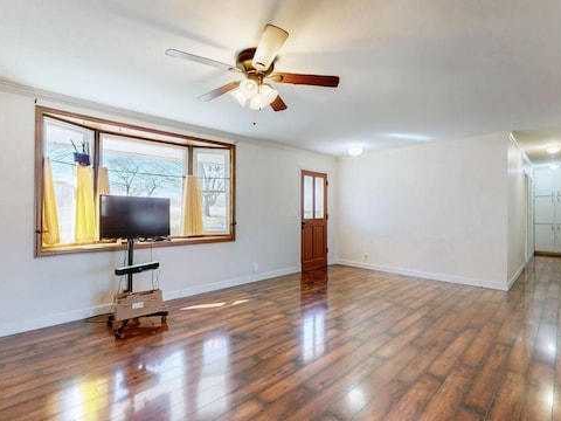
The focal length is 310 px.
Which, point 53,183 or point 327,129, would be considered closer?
point 53,183

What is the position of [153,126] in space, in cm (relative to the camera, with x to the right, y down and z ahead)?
(-170, -112, 418)

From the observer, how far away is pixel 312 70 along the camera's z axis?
108 inches

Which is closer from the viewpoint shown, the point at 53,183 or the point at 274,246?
the point at 53,183

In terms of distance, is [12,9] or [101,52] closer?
[12,9]

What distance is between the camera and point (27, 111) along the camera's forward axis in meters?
3.20

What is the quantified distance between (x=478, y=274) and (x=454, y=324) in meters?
2.23

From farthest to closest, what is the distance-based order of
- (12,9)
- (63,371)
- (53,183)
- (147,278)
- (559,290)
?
(559,290), (147,278), (53,183), (63,371), (12,9)

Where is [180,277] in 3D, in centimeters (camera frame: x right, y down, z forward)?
(-142, 95, 444)

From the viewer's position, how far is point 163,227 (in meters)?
3.79

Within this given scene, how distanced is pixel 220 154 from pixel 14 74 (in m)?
2.68

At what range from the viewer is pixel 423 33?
2.17 m

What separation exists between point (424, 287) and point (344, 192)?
2793 millimetres

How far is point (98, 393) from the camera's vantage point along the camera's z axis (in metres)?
2.12

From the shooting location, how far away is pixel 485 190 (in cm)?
512

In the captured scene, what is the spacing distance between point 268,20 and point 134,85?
1.74 meters

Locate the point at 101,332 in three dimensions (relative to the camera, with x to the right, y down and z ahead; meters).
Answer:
(-1.83, 1.24, 3.17)

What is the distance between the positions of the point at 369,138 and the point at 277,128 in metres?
1.70

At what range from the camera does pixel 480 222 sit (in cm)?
517

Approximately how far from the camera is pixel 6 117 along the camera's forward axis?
309cm

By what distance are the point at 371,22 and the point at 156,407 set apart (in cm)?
283

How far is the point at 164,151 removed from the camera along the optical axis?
4.47 meters

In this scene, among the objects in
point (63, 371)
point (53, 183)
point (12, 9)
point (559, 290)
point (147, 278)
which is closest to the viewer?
point (12, 9)
